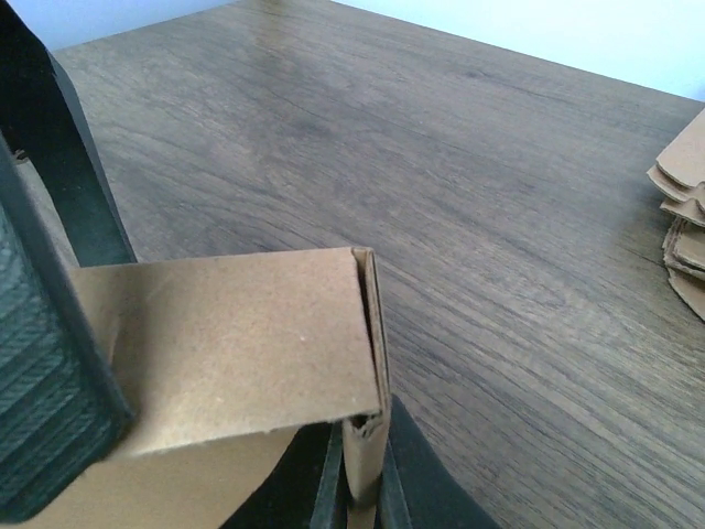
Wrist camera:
Input: How far does the paper box @ column 236, row 352 lie from the point of view of this shot (cm)?
Output: 5.8 cm
Input: what sideways move puts the gripper in line with the paper box @ column 236, row 352 (cm)?
Output: Left 1.7 cm
Input: Determine the lateral and vertical displacement of the end effector required to align it with the cardboard strip @ column 681, row 160 in the gripper frame. [cm]
Output: Right 20.8 cm, then up 1.6 cm
Input: To center the gripper's aim on the paper box @ column 236, row 352, which vertical direction in the camera picture?
Output: Up
